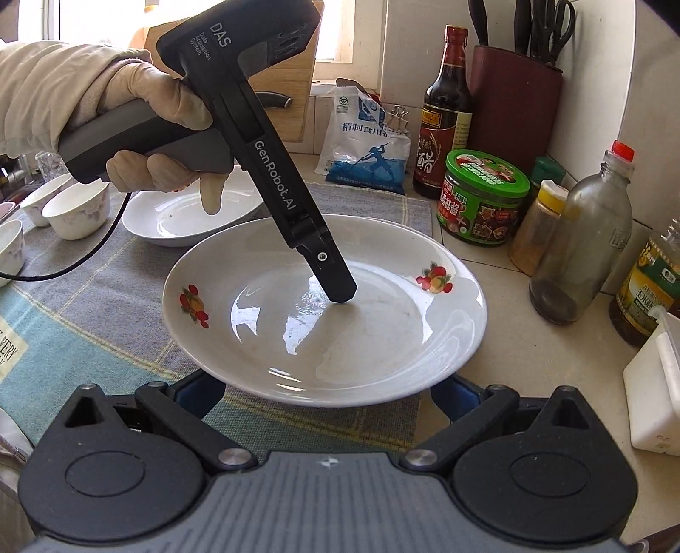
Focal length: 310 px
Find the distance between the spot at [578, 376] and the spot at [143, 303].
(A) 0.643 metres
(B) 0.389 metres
(B) 0.389 metres
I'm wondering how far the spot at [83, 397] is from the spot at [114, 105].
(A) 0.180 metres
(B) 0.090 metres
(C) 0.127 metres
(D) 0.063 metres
(A) 0.180 metres
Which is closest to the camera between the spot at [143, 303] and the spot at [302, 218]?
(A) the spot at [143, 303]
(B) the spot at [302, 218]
(B) the spot at [302, 218]
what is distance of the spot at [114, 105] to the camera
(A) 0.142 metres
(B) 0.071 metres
(A) 0.142 metres
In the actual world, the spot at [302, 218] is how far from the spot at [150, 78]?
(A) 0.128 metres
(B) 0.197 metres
(A) 0.128 metres
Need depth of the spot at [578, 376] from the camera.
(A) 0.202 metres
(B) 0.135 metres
(A) 0.202 metres
